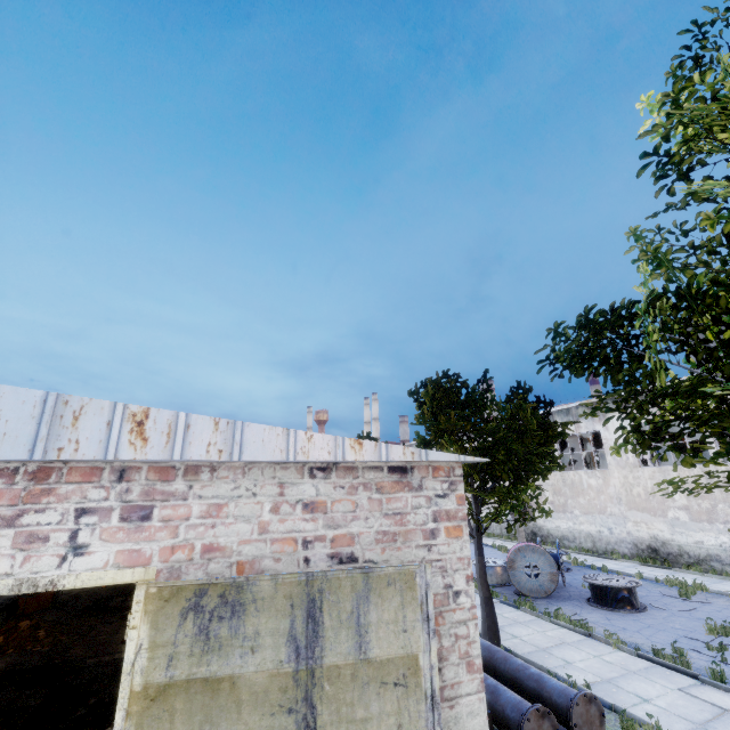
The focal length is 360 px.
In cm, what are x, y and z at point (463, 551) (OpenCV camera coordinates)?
(121, 228, 446)

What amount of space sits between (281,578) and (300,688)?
88 cm

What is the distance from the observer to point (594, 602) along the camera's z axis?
48.0 ft

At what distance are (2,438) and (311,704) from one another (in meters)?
3.45

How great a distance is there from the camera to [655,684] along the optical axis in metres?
8.84

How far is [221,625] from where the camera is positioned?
3221mm

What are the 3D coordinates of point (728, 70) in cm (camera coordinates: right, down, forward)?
(534, -434, 537)

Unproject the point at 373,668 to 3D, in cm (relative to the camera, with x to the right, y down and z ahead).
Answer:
(8, 278, 334)

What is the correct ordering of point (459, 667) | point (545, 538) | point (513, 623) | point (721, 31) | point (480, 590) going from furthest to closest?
point (545, 538) → point (513, 623) → point (480, 590) → point (721, 31) → point (459, 667)

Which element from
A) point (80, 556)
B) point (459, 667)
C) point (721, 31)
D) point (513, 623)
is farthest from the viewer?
point (513, 623)

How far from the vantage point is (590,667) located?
9719 millimetres

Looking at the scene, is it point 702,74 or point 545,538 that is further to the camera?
point 545,538

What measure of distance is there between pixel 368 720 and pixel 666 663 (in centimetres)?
1120

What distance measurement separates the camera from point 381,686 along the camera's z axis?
3.32 m

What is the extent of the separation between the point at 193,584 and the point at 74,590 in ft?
72.0

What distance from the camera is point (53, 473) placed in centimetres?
325

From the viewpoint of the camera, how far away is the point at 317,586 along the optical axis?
11.4 feet

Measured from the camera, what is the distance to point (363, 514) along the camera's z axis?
4.15 metres

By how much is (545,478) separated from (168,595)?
1094 cm

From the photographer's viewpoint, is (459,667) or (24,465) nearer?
(24,465)

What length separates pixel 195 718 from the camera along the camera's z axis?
2.99 meters

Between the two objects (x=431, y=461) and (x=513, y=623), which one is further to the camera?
(x=513, y=623)

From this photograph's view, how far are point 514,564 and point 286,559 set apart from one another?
16.0 m
